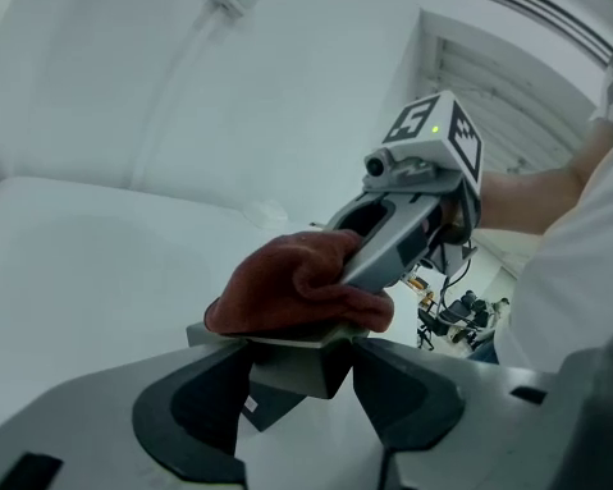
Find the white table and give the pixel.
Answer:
(78,242)

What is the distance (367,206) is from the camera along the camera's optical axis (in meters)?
0.170

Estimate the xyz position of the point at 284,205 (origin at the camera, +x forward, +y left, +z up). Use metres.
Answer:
(0.893, 0.102, 0.187)

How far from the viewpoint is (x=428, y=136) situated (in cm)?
11.6

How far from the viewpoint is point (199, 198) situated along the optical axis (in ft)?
1.702

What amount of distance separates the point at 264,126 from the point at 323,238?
1.939ft

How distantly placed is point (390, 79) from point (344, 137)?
599 millimetres

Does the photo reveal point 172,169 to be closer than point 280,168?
Yes

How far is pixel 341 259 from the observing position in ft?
0.391

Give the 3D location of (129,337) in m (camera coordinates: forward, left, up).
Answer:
(0.119, 0.150, -0.079)

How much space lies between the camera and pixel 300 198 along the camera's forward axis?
97.1cm

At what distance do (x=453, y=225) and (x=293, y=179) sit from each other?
0.776 m

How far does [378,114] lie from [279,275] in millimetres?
1422

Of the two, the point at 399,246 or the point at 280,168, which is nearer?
the point at 399,246

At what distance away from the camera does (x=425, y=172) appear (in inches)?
5.13

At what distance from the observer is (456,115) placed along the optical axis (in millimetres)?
111

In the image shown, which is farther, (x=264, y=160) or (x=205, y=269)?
(x=264, y=160)

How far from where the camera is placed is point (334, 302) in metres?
0.105
